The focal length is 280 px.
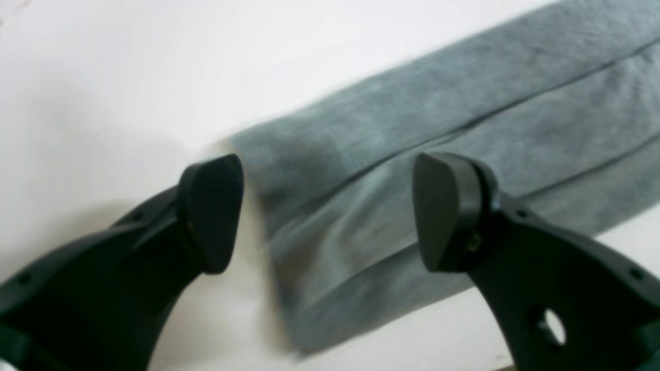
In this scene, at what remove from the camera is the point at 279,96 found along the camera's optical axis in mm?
193

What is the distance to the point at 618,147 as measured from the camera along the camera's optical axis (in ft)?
0.61

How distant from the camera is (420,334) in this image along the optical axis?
0.626ft

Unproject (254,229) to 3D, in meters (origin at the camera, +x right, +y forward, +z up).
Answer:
(-0.056, 0.195, -0.028)

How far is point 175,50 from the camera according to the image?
0.20 metres

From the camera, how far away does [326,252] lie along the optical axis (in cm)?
19.2

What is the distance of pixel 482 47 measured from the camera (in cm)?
19.1

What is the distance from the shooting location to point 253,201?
0.639 feet

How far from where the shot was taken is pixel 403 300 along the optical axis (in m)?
0.19

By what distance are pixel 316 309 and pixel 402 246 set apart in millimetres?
74

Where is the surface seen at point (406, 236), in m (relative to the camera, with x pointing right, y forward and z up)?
(0.048, 0.191, -0.033)

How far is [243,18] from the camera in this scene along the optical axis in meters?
0.20

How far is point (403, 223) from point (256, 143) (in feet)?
0.38

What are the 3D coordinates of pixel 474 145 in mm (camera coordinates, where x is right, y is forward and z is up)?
(98, 197, 31)

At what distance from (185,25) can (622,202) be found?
0.33 m

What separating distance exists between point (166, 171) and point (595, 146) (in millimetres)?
297

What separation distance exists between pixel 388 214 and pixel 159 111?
0.18 metres

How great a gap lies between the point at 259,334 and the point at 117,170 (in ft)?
0.51
